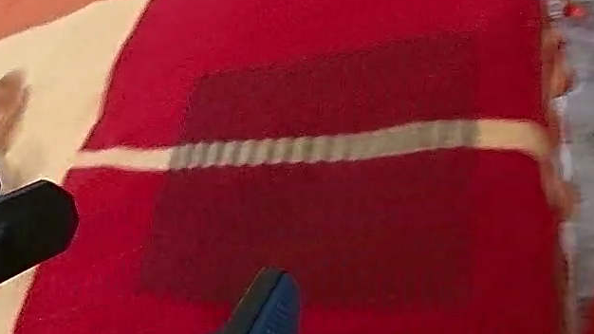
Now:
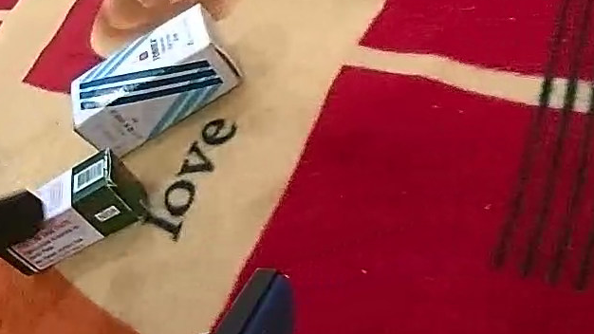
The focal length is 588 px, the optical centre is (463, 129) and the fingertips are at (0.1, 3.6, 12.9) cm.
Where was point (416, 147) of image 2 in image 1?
[101, 217]
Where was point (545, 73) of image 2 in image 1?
[178, 143]
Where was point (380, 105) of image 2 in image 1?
[83, 193]
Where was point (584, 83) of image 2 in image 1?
[201, 145]
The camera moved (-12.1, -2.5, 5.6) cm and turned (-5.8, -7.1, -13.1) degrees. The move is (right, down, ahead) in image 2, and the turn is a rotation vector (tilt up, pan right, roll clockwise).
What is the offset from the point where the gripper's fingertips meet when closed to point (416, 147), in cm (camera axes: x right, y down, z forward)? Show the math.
Same point in image 1: (101, 217)
Lens distortion: too large to triangulate
Depth by eye ≈ 19.6 cm
Right of the camera = (x - centre x) · depth / focal length = (416 - 463) · 19.6 / 588 = -1.6 cm
Down from the camera = (y - centre y) · depth / focal length = (147 - 129) · 19.6 / 588 = 0.6 cm
From the fingertips = (right, down, depth) - fingertips = (-1.6, 0.6, 19.6) - (0.1, 3.6, 12.9) = (-1.7, -3.0, 6.7) cm
Between the fingers? no
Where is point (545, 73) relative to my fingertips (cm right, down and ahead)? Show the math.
Same point in image 1: (178, 143)
Lens distortion: too large to triangulate
Depth by eye ≈ 20.1 cm
Right of the camera = (x - centre x) · depth / focal length = (545 - 463) · 20.1 / 588 = 2.8 cm
Down from the camera = (y - centre y) · depth / focal length = (73 - 129) · 20.1 / 588 = -1.9 cm
From the fingertips = (right, down, depth) - fingertips = (2.8, -1.9, 20.1) - (0.1, 3.6, 12.9) = (2.7, -5.5, 7.2) cm
Between the fingers? no
